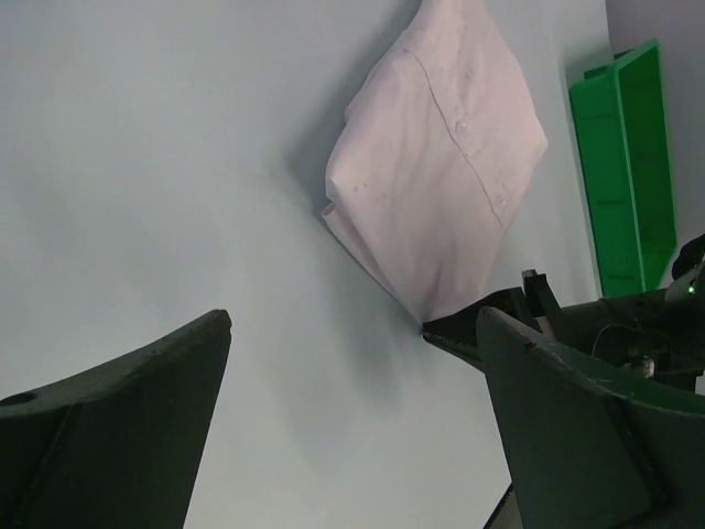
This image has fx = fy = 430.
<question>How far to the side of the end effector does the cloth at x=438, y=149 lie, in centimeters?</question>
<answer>7.0 centimeters right</answer>
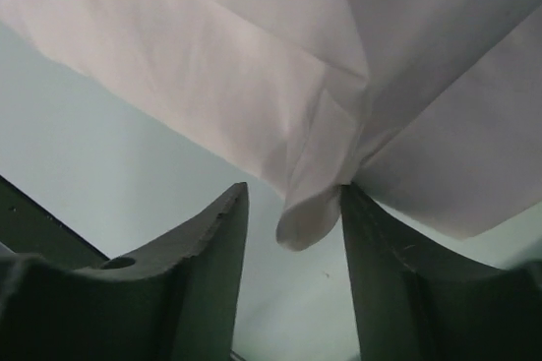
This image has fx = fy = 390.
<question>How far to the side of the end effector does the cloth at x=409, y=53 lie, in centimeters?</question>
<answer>3.5 centimeters right</answer>
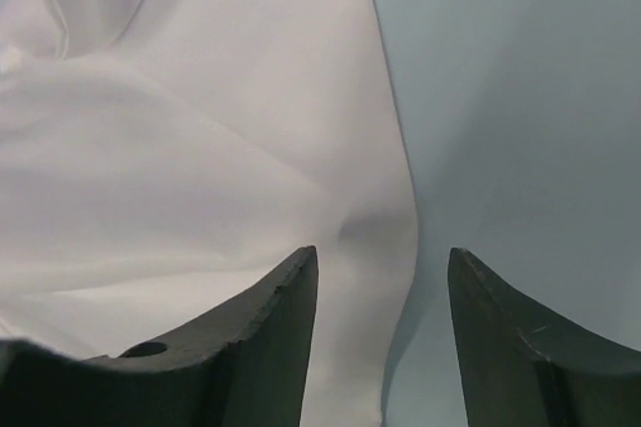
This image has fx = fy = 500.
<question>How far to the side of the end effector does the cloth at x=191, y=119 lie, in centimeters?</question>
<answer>6.8 centimeters left</answer>
